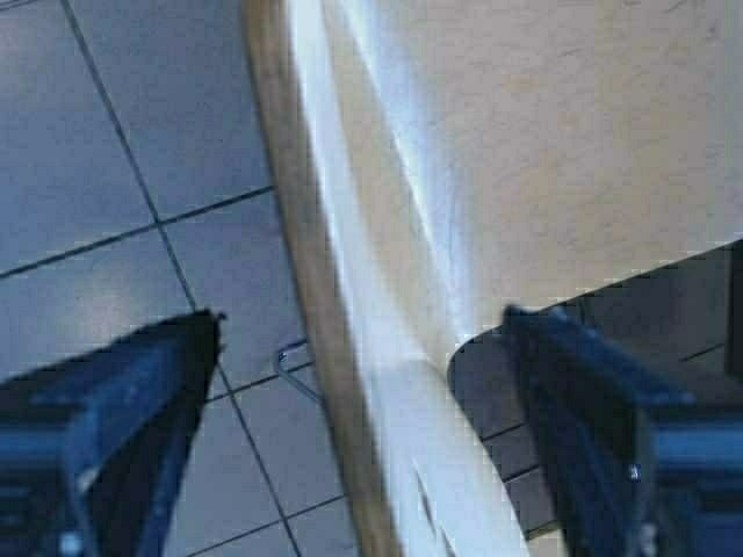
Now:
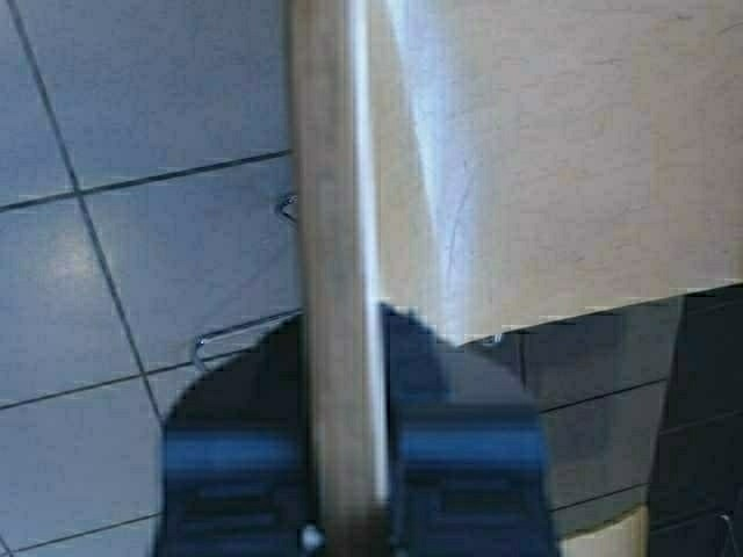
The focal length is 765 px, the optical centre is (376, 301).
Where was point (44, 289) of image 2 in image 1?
[132, 321]
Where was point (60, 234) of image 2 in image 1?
[144, 266]
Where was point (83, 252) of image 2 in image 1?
[168, 280]
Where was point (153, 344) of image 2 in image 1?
[238, 362]
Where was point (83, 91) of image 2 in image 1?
[157, 127]
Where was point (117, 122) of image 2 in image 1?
[190, 153]
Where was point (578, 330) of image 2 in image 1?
[635, 304]
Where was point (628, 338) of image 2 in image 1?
[684, 307]
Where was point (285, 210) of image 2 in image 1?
hidden
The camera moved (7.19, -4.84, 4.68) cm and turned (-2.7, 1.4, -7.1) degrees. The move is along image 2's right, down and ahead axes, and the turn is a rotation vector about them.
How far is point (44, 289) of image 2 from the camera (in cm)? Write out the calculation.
In image 1: (132, 321)
Lens distortion: small
Corrected for the turn = (132, 321) rotated by (2.7, -1.4, 7.1) degrees = (113, 253)
Disparity in x = 113 - 44 = 69 px
Pixels from centre = 113 - 376 = -263 px
Depth = (focal length × move right - pixels from centre × move ahead) / disparity = (765 × 7.19 - (-263) × 4.68) / 69 = (5500.35 - (-1230.84)) / 69 = 6731.19 / 69 = 97.6 cm
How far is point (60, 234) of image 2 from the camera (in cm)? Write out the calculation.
In image 1: (144, 266)
Lens distortion: small
Corrected for the turn = (144, 266) rotated by (2.7, -1.4, 7.1) degrees = (131, 199)
Disparity in x = 131 - 60 = 71 px
Pixels from centre = 131 - 376 = -245 px
Depth = (focal length × move right - pixels from centre × move ahead) / disparity = (765 × 7.19 - (-245) × 4.68) / 71 = (5500.35 - (-1146.6)) / 71 = 6646.95 / 71 = 93.6 cm
